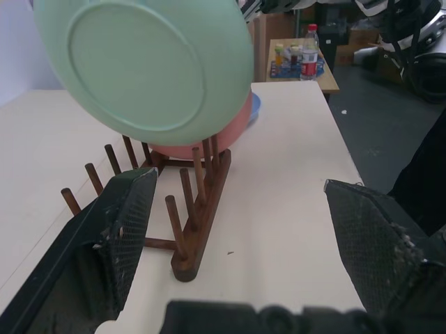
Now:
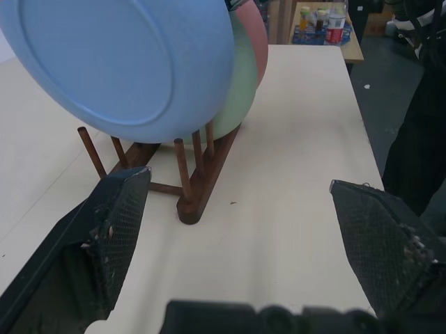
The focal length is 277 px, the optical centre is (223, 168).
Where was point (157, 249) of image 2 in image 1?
[152, 314]
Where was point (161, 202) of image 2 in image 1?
[154, 258]
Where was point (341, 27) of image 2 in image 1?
[315, 61]
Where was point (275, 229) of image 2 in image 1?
[278, 279]
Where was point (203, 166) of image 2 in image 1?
[195, 216]
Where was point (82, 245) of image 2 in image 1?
on the gripper
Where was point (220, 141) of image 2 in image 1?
[211, 186]
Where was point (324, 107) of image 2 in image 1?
[310, 141]
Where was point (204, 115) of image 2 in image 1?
moved
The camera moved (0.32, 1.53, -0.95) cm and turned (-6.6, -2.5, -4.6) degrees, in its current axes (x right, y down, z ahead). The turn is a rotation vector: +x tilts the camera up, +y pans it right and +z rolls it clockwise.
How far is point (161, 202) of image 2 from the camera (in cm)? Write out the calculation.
In image 1: (154, 258)
Lens distortion: small
With the camera's turn undone = (154, 258) rotated by (6.6, 2.5, 4.6) degrees = (163, 218)
Shift in y = 218 - 202 = 16 px
Pixels from centre = 218 - 168 = 50 px
Depth = (focal length · move down - pixels from centre · move ahead) / shift = (277 · 1.53 - 50 · (-0.95)) / 16 = (423.81 - (-47.5)) / 16 = 471.31 / 16 = 29.5 cm
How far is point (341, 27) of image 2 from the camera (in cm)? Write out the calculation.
In image 1: (315, 61)
Lens distortion: small
With the camera's turn undone = (315, 61) rotated by (6.6, 2.5, 4.6) degrees = (344, 29)
Shift in x = 344 - 341 = 3 px, too small to triangulate
Depth ≈ 94.7 cm
